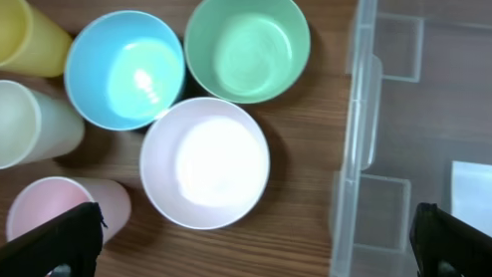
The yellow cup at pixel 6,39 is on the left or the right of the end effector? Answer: Left.
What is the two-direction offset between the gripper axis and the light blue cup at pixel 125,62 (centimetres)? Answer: Left 14.8 centimetres and down 4.4 centimetres.
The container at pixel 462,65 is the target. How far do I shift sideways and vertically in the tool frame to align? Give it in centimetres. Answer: Right 21.2 centimetres and down 3.8 centimetres.
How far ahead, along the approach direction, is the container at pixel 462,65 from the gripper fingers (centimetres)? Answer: 24.7 centimetres.
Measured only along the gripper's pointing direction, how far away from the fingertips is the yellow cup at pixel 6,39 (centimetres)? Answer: 25.6 centimetres.
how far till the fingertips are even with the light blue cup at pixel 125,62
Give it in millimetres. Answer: 272 millimetres.
